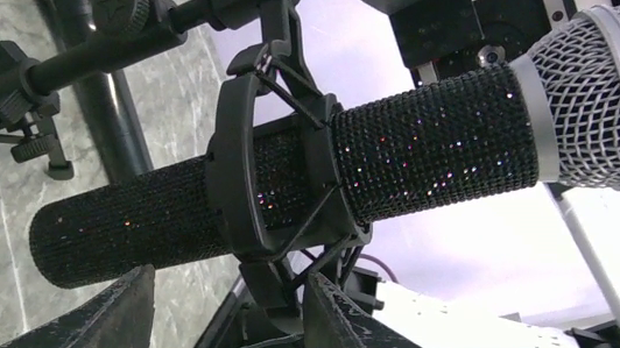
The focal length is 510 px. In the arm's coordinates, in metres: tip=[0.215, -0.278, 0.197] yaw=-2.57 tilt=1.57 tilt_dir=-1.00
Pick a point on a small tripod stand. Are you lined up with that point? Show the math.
Small tripod stand: pixel (7, 114)
Where the gripper would land if lowered straight down: (227, 278)
Error right in the image ~ -0.031 m
Error up in the image ~ 0.094 m
Image right, in the arm's axes = (cos(yaw), sin(yaw)) = (cos(-2.57), sin(-2.57)) = (-0.841, -0.541)
Image up, in the arm's axes = (-sin(yaw), cos(yaw)) = (0.541, -0.841)
Move = error right * image right + error up * image up = -0.031 * (-0.841, -0.541) + 0.094 * (0.541, -0.841) = (0.077, -0.062) m
Goal = tip + move = (0.215, -0.278) + (0.077, -0.062) = (0.292, -0.340) m
Distance to move = sqrt(0.077**2 + (-0.062)**2) = 0.099 m
Lined up (within 0.02 m)? 0.099 >= 0.02, so no
